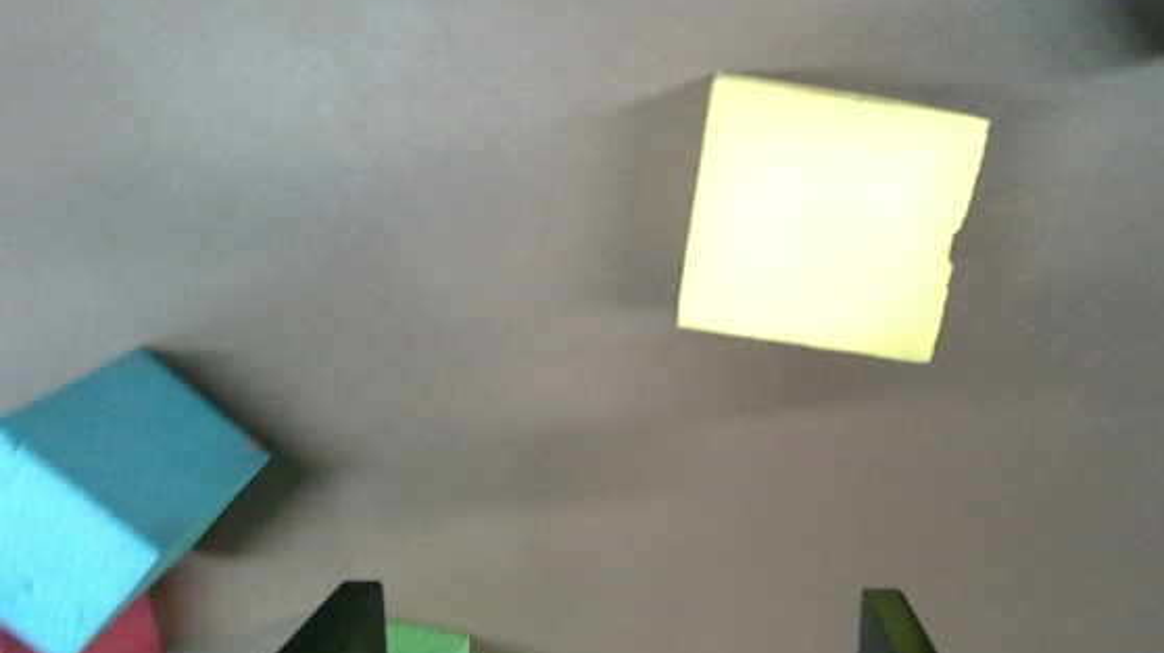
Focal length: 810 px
Question: Determine the physical width of the yellow block @ [831, 192]. No need to be exact. Use a full sentence.
Answer: Measured across, the yellow block @ [831, 192] comes to 60 mm.

Question: Which is nearer in depth, the yellow block @ [831, 192] or the light blue block @ [122, 464]? Use a full sentence.
Answer: Of the light blue block @ [122, 464] and the yellow block @ [831, 192], the one nearer the lens is the yellow block.

